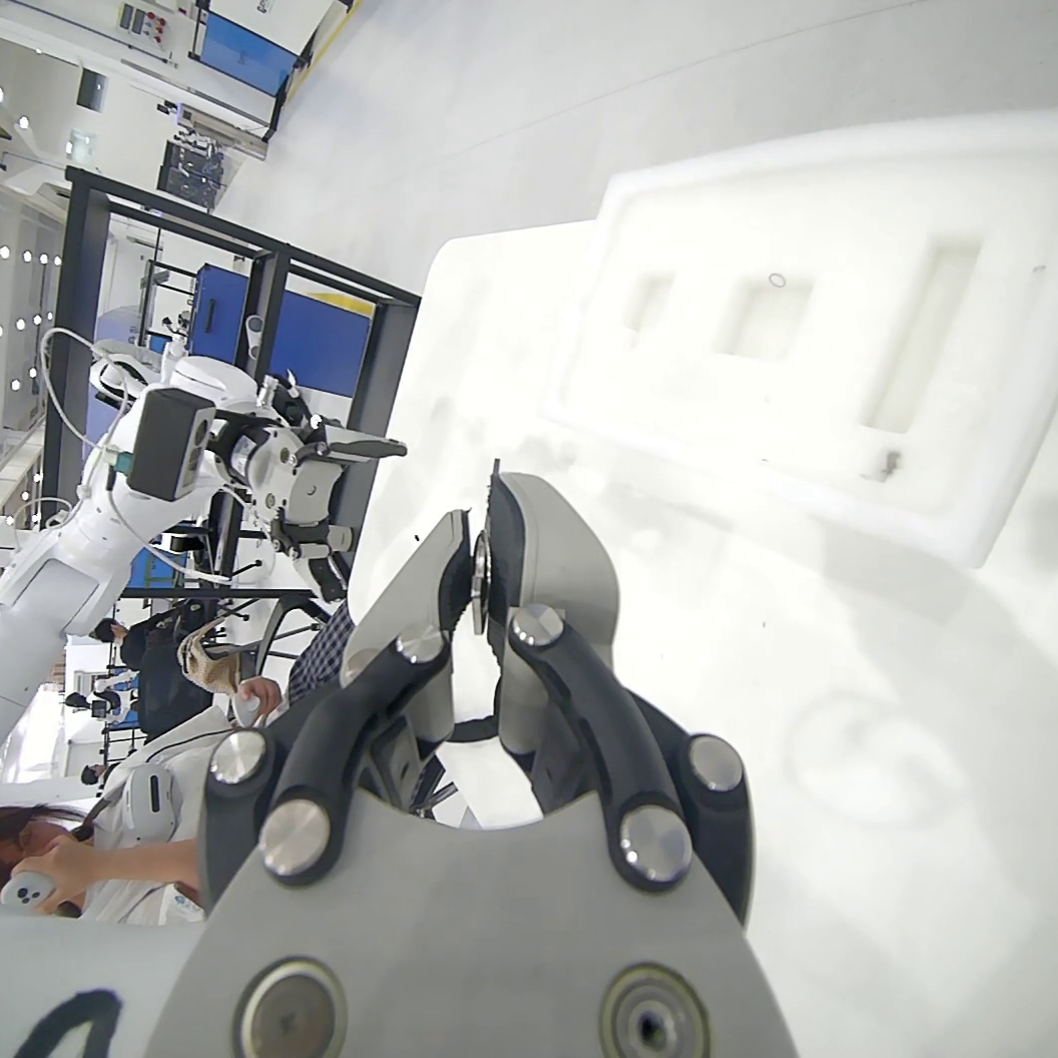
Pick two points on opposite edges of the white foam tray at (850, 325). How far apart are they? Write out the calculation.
Real span ≈ 20.1 cm
Opposite edges: (772, 493), (890, 125)
Span in the image = √((890 - 772)² + (493 - 125)²) = 386 px
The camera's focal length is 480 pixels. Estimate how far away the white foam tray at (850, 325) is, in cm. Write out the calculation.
Distance = focal length · real span / span in the image = 480 · 20.1 / 386 = 25.0 cm
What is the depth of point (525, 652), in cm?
7.9
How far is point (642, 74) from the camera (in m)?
1.203
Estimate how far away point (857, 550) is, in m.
0.256
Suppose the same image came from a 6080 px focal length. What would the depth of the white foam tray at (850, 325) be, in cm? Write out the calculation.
Distance = focal length · real span / span in the image = 6080 · 20.1 / 386 = 316.6 cm
